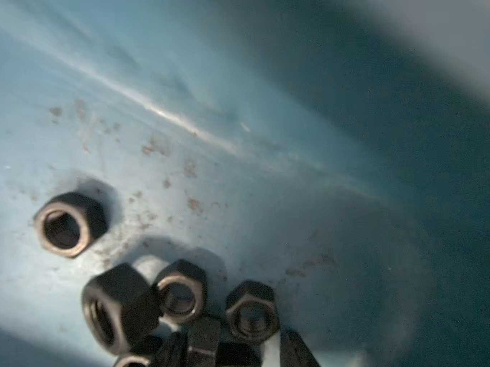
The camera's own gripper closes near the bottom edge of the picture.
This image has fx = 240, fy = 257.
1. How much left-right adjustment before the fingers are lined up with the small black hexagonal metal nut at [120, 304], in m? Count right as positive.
-0.033
